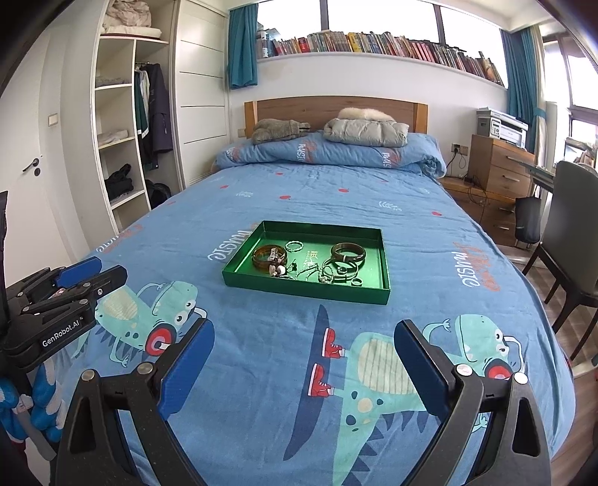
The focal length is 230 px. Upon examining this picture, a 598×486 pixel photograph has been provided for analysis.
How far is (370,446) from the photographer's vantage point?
0.610ft

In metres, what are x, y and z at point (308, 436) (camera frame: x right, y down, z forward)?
(0.004, 0.207, 0.203)

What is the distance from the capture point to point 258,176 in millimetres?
1171

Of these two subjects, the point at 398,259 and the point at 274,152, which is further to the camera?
the point at 274,152

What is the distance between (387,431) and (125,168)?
175.9 centimetres

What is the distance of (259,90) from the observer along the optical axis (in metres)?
1.659

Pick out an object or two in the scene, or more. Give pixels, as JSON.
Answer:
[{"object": "shallow green rectangular tray", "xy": [381, 263]}]

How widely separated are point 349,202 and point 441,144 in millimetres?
1463

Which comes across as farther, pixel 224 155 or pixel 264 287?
pixel 224 155

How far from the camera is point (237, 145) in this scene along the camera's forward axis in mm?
1494

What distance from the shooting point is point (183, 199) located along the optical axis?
3.035 ft

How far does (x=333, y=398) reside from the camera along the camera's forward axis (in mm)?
243

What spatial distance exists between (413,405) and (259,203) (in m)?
0.748

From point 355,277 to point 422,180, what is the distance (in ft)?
3.541

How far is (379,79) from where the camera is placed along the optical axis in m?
1.402

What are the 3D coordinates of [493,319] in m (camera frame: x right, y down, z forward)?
(0.346, 0.118, 0.303)

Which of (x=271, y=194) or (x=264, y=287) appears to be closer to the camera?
(x=264, y=287)

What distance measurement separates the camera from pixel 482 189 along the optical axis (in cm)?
132.8
